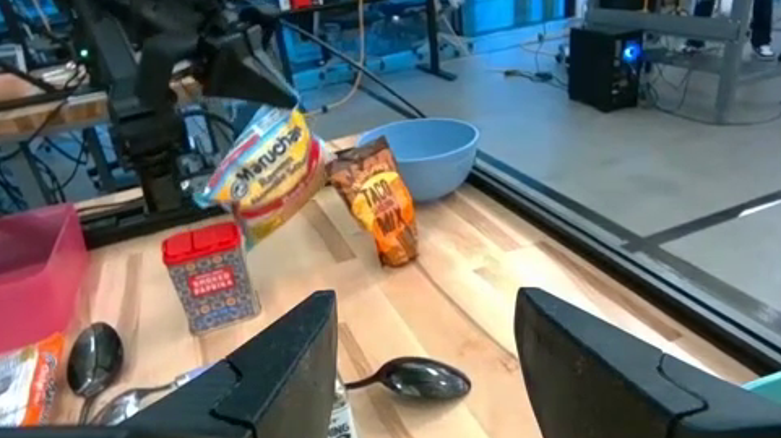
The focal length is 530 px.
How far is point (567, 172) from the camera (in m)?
2.744
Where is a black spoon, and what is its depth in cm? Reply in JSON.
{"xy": [94, 359], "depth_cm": 42.4}
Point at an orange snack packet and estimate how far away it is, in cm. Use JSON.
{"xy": [362, 169], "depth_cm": 51.1}
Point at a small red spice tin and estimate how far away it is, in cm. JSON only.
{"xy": [203, 253], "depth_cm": 44.4}
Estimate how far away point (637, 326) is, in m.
0.410
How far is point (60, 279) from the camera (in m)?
0.512
